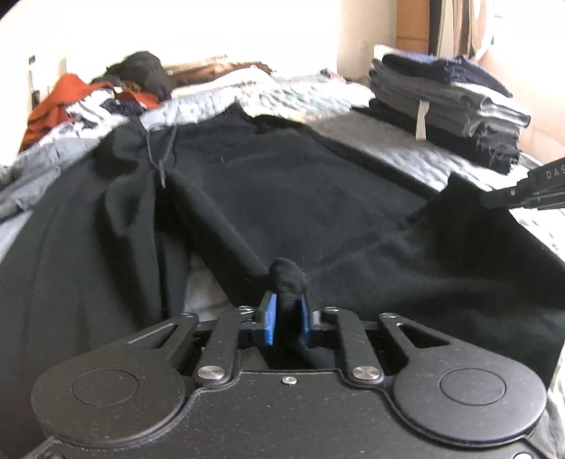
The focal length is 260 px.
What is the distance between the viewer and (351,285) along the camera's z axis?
17.5 centimetres

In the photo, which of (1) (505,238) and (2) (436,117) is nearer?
(1) (505,238)

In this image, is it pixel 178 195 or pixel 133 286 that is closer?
pixel 133 286

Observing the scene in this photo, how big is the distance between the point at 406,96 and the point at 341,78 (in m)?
1.067

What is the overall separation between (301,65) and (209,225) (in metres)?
1.601

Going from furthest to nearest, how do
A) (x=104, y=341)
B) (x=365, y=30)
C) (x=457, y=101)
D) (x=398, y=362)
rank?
(x=365, y=30), (x=457, y=101), (x=104, y=341), (x=398, y=362)

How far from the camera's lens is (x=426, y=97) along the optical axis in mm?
421

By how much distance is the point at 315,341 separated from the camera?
95 mm

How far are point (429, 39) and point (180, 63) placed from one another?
61.52 inches

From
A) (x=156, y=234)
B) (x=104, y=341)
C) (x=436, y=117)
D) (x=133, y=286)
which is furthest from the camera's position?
(x=436, y=117)

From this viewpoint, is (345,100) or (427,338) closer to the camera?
(427,338)

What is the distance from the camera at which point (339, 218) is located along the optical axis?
10.13 inches

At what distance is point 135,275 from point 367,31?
6.605ft

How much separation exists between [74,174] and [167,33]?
1303 mm

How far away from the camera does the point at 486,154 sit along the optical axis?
14.96 inches

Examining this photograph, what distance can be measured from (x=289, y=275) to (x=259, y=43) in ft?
5.268

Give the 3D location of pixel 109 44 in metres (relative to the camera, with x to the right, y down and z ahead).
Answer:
(-1.021, -1.067, 0.931)

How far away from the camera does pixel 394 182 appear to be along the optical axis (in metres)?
0.323

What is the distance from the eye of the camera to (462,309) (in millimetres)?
158

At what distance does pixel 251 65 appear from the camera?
118.6 cm

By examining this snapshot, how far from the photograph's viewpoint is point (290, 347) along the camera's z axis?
0.125 m

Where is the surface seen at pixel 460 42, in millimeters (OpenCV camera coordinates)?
(990, -1100, 974)

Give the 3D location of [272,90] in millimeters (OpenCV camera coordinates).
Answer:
(-70, -592, 987)
